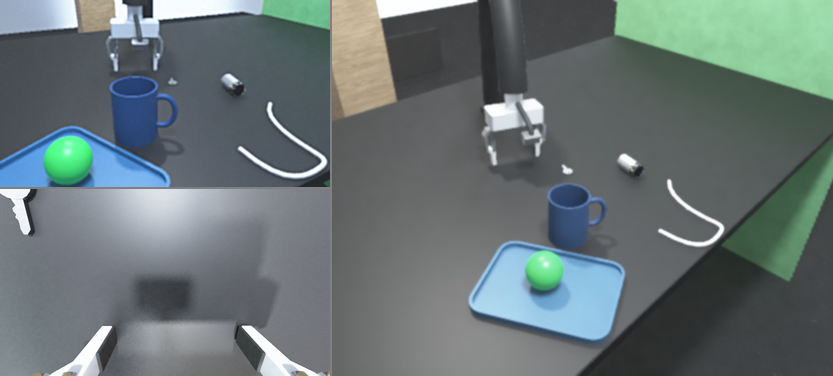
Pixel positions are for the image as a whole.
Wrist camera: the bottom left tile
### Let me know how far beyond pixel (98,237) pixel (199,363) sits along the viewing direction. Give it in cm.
3.6 centimetres

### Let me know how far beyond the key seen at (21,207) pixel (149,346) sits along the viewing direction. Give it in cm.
3.7 centimetres

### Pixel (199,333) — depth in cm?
10.4 centimetres

